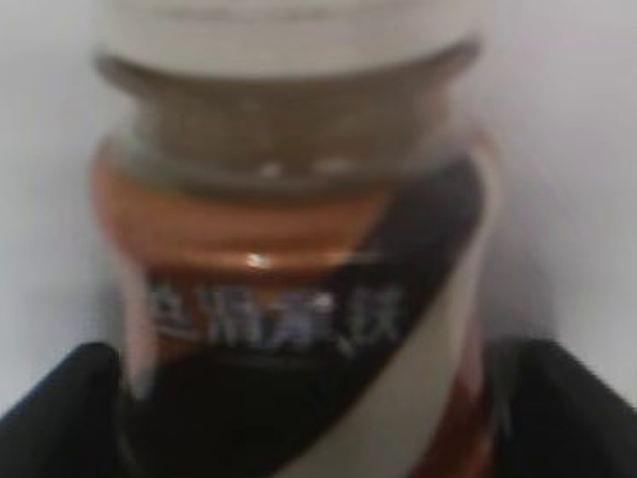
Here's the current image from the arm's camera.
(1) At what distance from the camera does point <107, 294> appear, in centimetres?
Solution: 12.0 cm
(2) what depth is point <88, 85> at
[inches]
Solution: 4.1 in
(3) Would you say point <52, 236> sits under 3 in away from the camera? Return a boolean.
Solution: false
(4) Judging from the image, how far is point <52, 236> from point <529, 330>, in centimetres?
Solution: 6.6 cm
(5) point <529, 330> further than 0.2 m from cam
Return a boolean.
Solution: false
